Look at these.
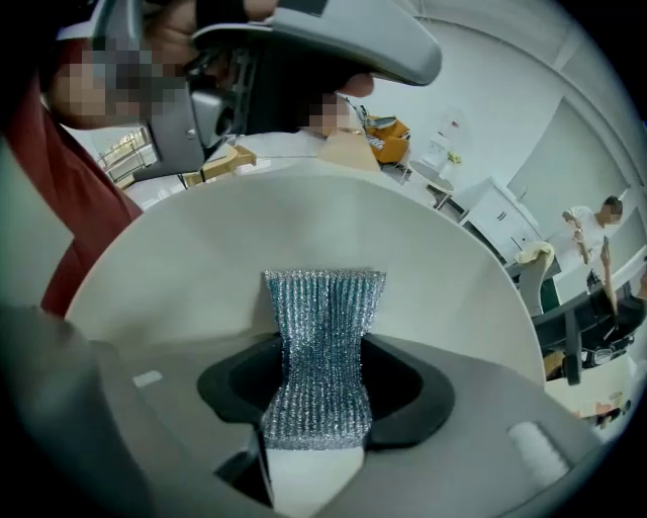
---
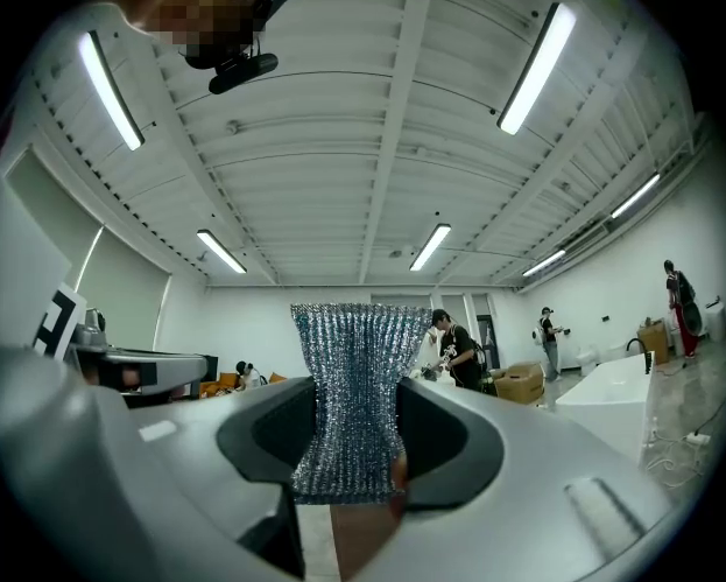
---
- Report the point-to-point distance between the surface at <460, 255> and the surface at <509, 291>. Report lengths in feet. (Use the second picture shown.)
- 9.4 feet.
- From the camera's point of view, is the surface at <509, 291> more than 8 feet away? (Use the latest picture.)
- Yes.
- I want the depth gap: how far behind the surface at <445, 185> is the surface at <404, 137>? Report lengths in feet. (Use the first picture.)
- 2.0 feet.
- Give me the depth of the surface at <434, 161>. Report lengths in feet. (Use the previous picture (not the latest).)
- 5.5 feet.
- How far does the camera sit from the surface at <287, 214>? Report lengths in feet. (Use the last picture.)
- 6.7 feet.
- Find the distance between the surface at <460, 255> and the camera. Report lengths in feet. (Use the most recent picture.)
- 10.2 feet.
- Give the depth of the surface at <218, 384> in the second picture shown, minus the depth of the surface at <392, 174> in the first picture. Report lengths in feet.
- 1.4 feet.
